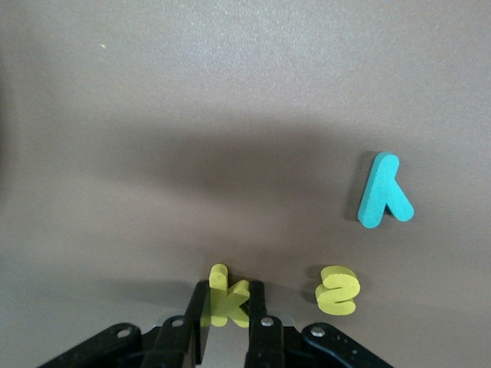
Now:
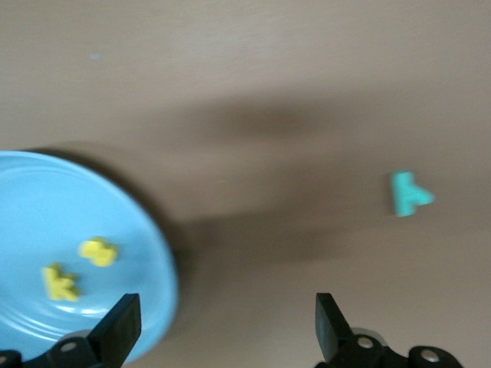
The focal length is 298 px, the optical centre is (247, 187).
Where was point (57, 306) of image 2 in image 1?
out of view
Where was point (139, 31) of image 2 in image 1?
out of view
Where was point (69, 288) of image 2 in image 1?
out of view
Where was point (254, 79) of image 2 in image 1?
out of view
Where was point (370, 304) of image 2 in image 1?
hidden
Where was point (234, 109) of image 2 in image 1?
out of view
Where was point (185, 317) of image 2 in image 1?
out of view
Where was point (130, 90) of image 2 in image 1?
out of view
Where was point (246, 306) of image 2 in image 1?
[79, 279]
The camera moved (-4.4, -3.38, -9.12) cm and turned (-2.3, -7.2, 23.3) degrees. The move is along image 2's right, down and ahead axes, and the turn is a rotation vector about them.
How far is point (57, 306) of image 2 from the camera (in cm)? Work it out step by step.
Same point in image 1: out of view, so can't triangulate
Depth ≈ 25.7 cm
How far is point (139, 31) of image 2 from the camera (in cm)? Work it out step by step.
Same point in image 1: out of view, so can't triangulate
Depth ≈ 18.9 cm
